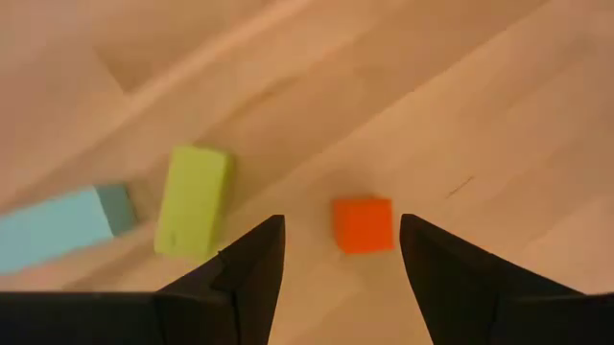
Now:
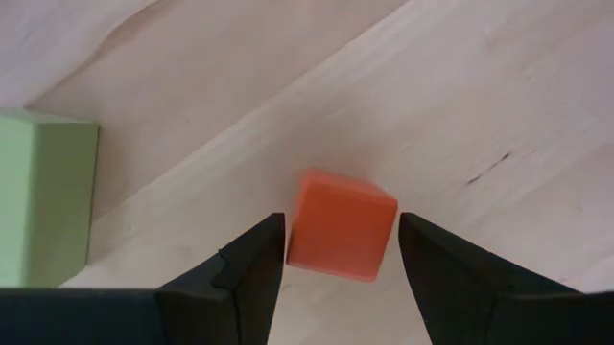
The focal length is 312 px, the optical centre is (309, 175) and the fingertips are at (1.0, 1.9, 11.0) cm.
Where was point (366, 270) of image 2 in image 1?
[383, 245]
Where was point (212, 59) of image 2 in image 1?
[304, 118]
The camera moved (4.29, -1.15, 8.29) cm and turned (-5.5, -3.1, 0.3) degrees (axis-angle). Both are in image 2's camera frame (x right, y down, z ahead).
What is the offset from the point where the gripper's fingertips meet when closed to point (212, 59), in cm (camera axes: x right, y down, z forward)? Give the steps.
Match in image 1: (304, 118)
Lens distortion: small
Corrected for the turn = (304, 118) rotated by (5.5, 3.1, -0.3) degrees = (321, 86)
Shift in x = 321 - 212 = 109 px
Pixels from centre = 321 - 309 = 12 px
Depth = (focal length * move right - pixels from centre * move ahead) / shift = (312 * 4.29 - 12 * 8.29) / 109 = (1338.48 - 99.48) / 109 = 1239 / 109 = 11.4 cm
Right of the camera = (x - centre x) * depth / focal length = (212 - 309) * 11.4 / 312 = -3.5 cm
Down from the camera = (y - centre y) * depth / focal length = (59 - 175) * 11.4 / 312 = -4.2 cm
Offset = (right, down, depth) - fingertips = (-3.5, -4.2, 11.4) - (1.0, 1.9, 11.0) = (-4.5, -6.1, 0.4) cm
Between the fingers? no
